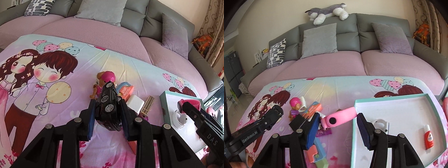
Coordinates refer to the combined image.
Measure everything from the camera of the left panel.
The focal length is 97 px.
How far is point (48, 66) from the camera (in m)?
0.249
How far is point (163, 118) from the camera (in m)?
0.228
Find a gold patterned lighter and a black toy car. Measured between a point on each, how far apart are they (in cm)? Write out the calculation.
Gold patterned lighter: pixel (148, 105), depth ≈ 23.1 cm
Black toy car: pixel (109, 106), depth ≈ 10.1 cm
Gap across the image ≈ 11.7 cm
Depth gap = 23.1 − 10.1 = 13.0 cm
Distance = √(gap across the image² + depth gap²) = √(11.7² + 13.0²) = 17.5 cm
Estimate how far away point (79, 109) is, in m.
0.198
